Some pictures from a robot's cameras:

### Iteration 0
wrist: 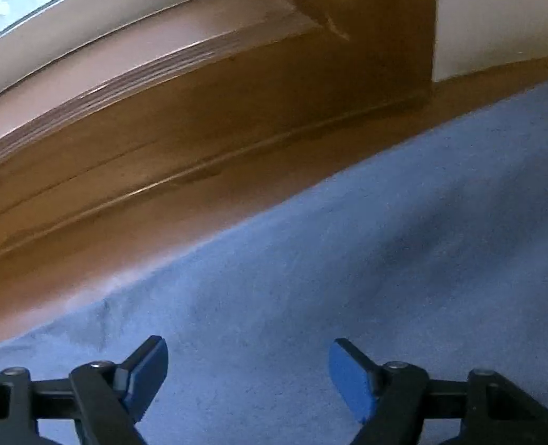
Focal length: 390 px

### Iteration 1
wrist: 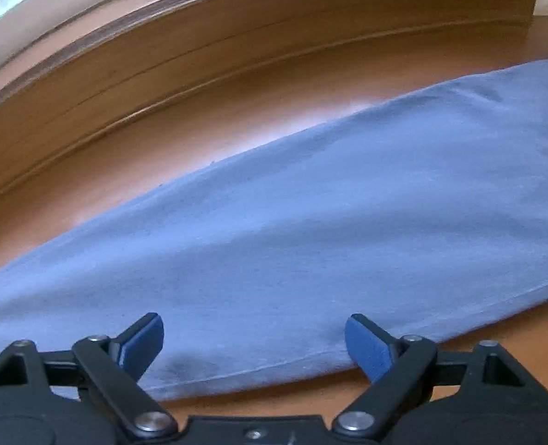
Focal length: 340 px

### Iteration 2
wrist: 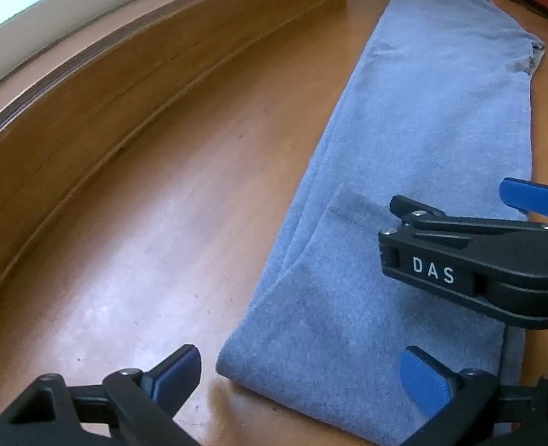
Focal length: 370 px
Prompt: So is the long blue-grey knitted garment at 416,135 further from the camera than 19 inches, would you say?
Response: No

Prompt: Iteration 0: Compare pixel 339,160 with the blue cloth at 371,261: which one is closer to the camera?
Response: The blue cloth at 371,261

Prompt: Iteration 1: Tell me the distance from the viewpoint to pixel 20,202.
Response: Around 9.3 inches

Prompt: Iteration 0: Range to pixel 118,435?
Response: Around 2.5 inches

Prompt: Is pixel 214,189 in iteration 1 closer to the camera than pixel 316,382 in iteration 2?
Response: No

